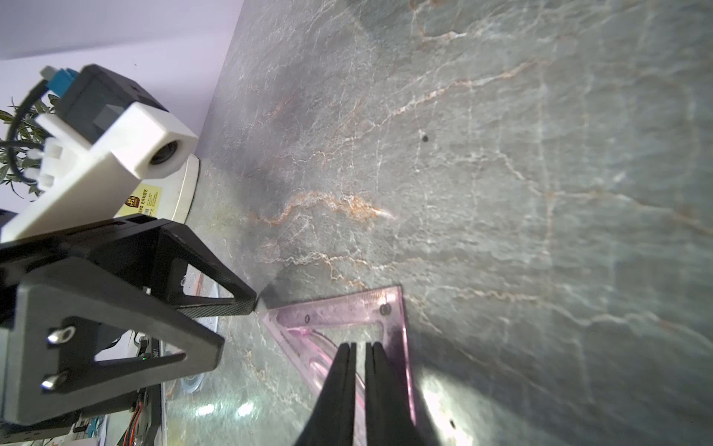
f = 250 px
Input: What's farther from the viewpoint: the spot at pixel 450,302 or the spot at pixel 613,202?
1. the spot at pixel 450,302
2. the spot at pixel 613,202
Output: 1
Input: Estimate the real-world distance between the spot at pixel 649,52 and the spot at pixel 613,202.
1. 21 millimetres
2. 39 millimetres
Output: 2
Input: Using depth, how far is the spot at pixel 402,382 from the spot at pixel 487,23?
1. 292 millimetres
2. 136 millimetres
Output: 2
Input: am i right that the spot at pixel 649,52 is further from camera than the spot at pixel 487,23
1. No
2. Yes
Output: 1
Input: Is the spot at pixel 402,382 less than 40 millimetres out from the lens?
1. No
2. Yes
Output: 1
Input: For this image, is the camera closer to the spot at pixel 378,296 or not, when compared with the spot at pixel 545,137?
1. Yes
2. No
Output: 2
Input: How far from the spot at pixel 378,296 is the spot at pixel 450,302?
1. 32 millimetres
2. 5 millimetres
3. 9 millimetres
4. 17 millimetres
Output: 1
